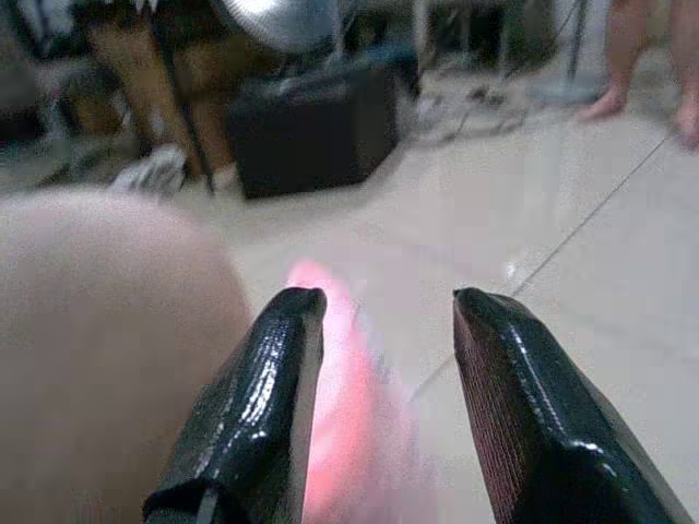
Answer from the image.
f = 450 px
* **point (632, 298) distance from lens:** 86 centimetres
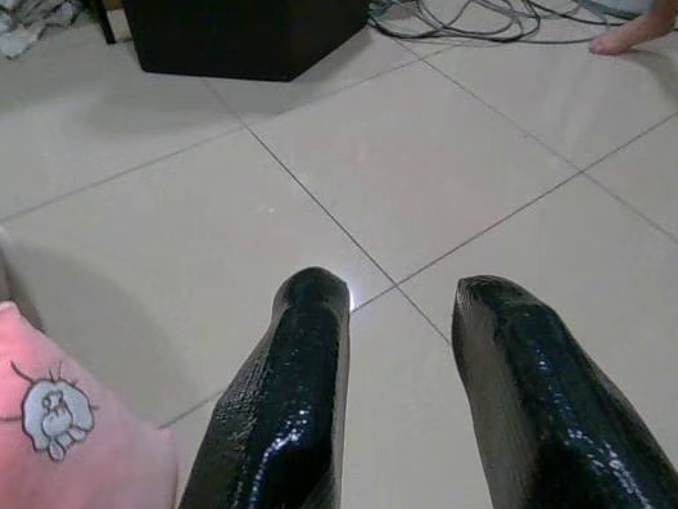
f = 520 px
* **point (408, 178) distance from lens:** 104 centimetres
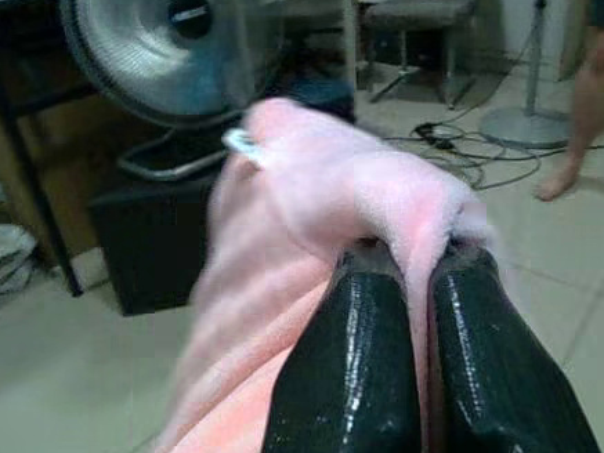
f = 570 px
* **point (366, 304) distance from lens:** 7 centimetres
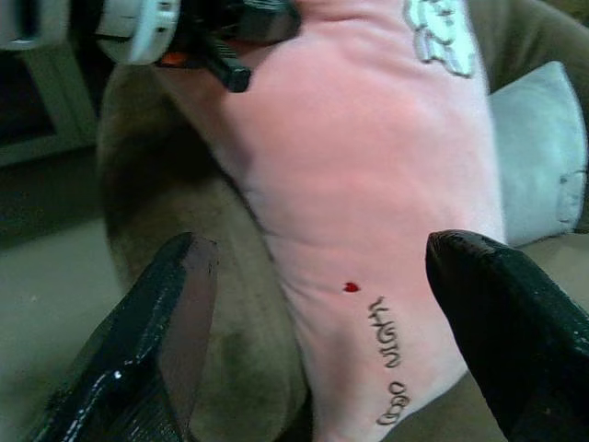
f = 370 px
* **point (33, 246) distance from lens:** 99 centimetres
